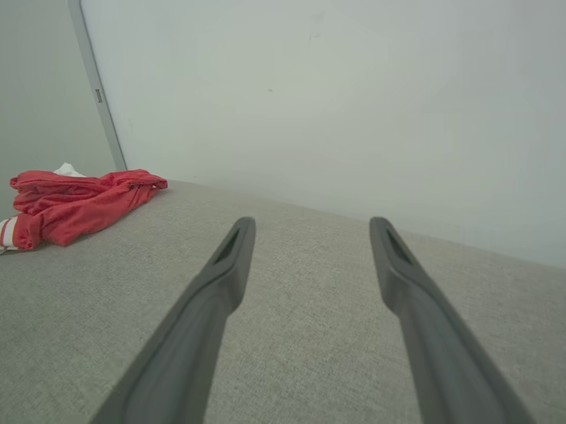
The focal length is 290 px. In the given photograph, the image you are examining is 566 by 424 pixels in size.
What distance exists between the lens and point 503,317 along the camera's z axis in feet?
0.71

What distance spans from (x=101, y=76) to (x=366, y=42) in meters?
0.81

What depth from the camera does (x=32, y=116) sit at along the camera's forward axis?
0.78m

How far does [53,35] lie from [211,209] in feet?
2.45

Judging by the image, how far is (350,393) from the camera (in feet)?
0.58

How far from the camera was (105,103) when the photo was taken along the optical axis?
910 mm

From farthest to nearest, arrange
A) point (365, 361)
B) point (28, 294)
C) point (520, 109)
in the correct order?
point (520, 109) → point (28, 294) → point (365, 361)

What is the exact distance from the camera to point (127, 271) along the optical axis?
0.31 metres

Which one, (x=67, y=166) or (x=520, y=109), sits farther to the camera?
(x=67, y=166)

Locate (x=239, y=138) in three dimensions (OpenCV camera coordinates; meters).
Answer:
(-0.098, -0.170, 0.669)

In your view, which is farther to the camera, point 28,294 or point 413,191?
point 413,191

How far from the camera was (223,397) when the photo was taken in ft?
0.60

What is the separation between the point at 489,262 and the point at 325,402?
240 mm

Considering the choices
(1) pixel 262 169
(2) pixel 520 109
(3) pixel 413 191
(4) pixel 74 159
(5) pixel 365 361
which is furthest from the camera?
(4) pixel 74 159

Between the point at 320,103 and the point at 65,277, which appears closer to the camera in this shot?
the point at 65,277

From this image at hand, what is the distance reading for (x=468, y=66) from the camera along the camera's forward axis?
0.38 meters

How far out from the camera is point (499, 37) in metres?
0.35

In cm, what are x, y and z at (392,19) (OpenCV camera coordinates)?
(16.4, -29.2, 41.3)

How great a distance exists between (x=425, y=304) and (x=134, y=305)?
260mm

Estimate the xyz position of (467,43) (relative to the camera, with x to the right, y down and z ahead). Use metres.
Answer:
(0.257, -0.236, 0.371)

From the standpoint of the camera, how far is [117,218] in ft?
1.36

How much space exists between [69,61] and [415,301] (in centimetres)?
105.5

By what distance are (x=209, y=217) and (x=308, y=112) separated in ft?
0.93
